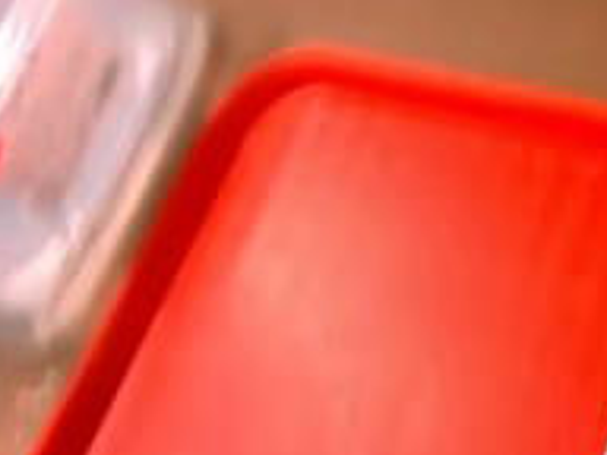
[INFO] distance camera to point column 162, row 244 (mm): 472
[INFO] depth of point column 197, row 61 (mm): 508
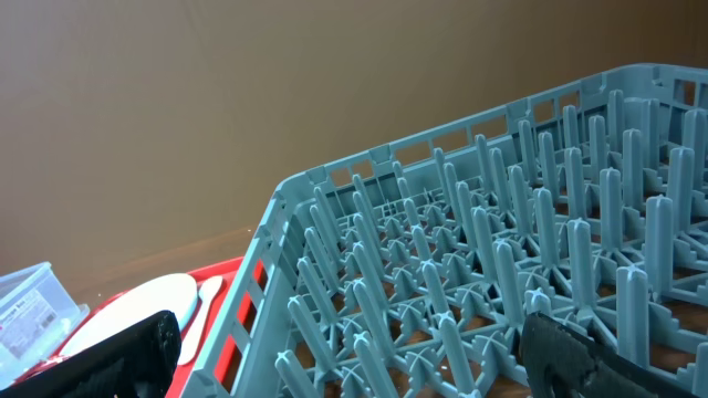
[INFO] distance camera to point column 126, row 66 (mm): 561
[INFO] depth of point column 92, row 207 (mm): 669
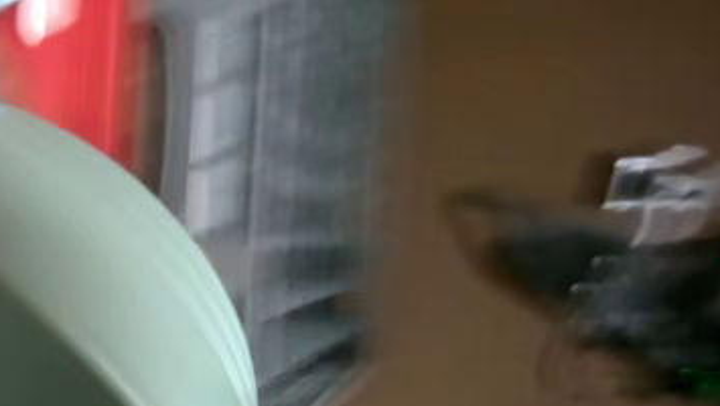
[INFO] distance camera to point column 98, row 108 (mm): 368
[INFO] depth of point column 485, row 27 (mm): 1082
